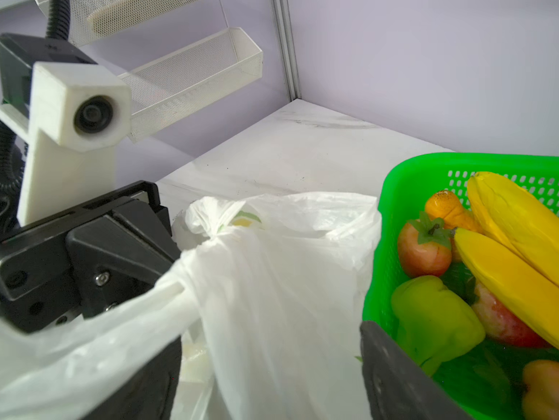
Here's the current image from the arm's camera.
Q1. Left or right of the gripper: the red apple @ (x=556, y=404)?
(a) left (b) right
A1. b

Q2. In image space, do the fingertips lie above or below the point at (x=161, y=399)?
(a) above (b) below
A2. a

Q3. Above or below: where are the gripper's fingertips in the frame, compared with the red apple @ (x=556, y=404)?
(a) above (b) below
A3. a

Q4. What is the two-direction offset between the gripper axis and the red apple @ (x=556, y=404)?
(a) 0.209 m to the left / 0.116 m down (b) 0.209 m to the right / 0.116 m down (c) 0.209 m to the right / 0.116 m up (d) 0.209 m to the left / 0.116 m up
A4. b

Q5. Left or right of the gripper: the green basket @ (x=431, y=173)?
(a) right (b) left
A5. a

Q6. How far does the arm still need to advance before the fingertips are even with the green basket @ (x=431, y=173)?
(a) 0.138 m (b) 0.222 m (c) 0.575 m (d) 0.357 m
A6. b

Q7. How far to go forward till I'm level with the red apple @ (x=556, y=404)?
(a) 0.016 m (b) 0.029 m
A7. b

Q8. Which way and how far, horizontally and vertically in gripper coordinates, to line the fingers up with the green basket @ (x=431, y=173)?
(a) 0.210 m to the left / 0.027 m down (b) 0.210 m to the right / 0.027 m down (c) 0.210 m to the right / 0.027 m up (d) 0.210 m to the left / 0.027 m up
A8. b

